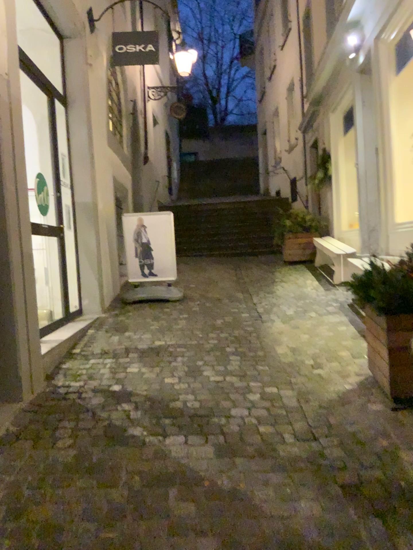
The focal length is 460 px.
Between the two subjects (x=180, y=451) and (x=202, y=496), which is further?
(x=180, y=451)

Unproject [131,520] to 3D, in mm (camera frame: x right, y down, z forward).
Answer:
(-291, 984, 1790)

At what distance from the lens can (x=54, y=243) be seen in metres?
4.47

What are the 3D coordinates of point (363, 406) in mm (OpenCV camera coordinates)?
(917, 797, 2656)

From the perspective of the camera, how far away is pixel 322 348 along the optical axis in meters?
3.70

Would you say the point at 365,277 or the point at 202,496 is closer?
the point at 202,496

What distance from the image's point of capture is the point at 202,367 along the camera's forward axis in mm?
3447

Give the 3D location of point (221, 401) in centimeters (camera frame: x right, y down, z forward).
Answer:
(10, 83, 285)

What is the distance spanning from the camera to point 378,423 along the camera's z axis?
2463 millimetres

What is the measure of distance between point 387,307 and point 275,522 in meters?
1.30

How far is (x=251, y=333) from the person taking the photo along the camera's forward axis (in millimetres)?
4293

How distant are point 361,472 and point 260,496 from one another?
0.49 meters

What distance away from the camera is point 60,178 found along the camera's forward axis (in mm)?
4699

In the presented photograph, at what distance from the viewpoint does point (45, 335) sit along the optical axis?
3.85 m

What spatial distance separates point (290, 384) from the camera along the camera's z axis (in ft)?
10.1

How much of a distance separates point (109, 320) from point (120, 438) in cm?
253

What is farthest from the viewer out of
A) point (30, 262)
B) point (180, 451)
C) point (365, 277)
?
point (30, 262)

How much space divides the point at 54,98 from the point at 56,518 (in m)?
4.00

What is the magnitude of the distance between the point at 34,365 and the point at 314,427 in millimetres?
1801

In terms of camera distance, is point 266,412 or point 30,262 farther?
point 30,262

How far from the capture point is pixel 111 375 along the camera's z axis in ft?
10.8

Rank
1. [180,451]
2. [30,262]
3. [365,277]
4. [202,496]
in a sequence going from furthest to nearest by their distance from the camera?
[30,262] > [365,277] > [180,451] > [202,496]

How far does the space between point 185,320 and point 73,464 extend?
271 cm
